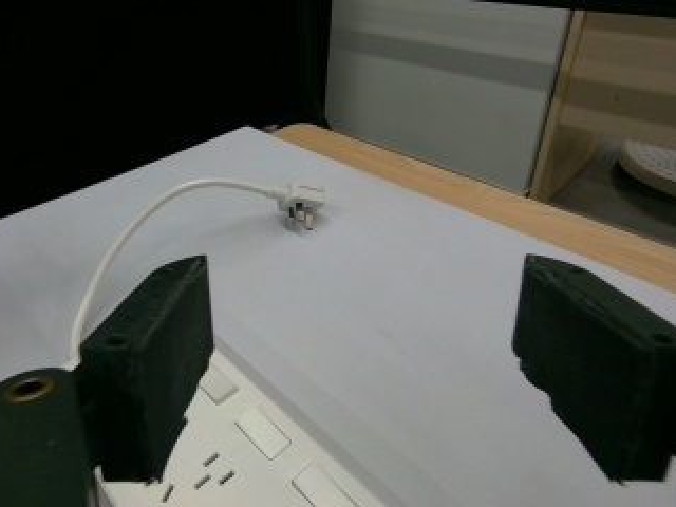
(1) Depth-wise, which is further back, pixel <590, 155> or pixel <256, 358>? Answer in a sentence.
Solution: Pixel <590, 155>, it's more distant.
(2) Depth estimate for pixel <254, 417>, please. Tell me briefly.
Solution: Looks like 0.23 m.
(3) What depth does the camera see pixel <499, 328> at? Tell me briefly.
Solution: Maybe 0.32 m.
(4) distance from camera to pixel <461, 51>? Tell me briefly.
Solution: Looks like 1.41 m.
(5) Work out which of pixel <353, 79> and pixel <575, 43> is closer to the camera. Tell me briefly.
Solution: pixel <575, 43>
